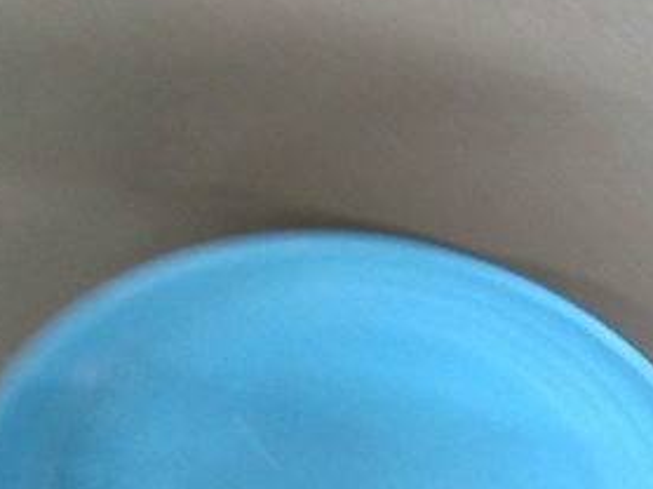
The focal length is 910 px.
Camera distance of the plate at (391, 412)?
approx. 21.8 cm
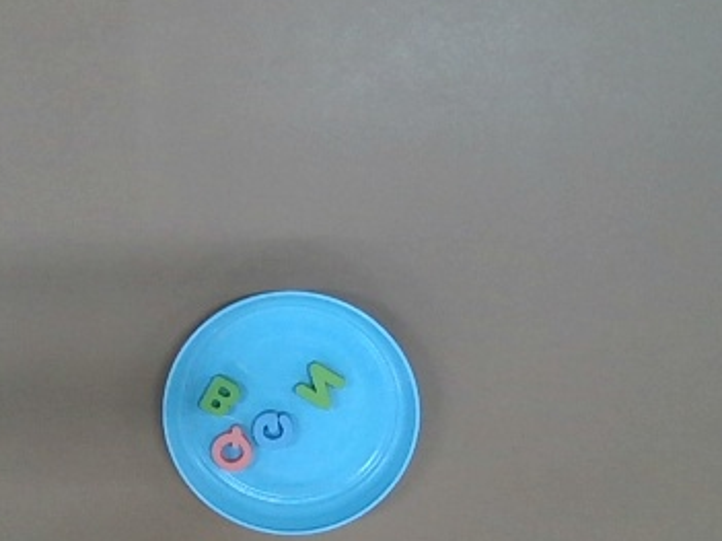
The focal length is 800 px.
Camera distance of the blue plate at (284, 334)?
approx. 61.7 cm
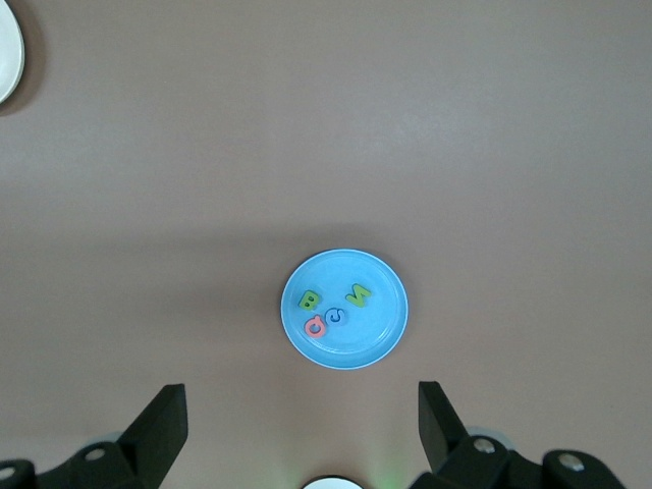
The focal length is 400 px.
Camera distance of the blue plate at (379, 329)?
approx. 63.7 cm
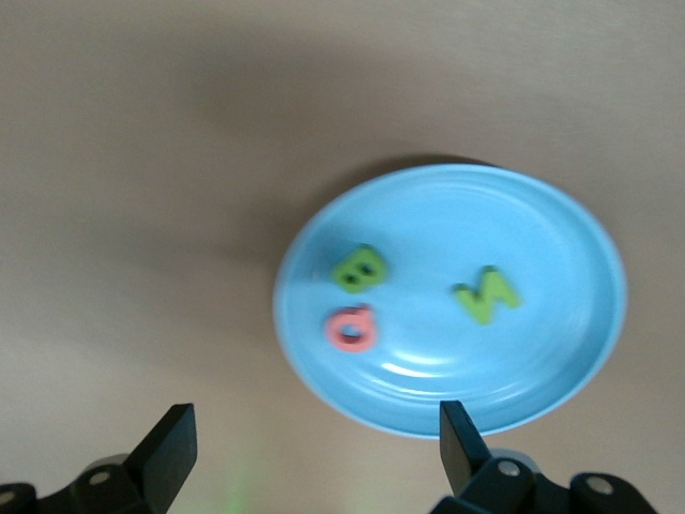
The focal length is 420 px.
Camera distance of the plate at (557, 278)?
approx. 24.2 cm
